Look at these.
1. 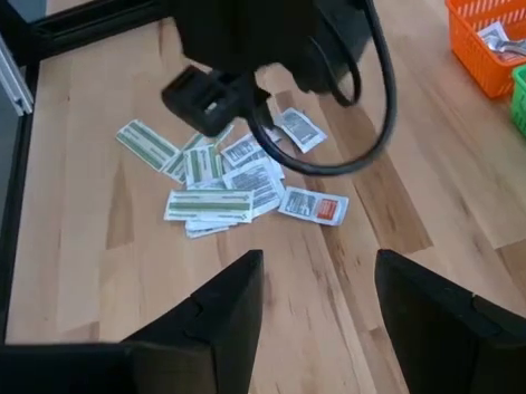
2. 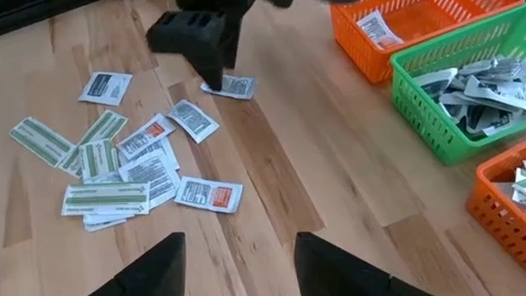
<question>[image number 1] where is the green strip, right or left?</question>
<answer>left</answer>
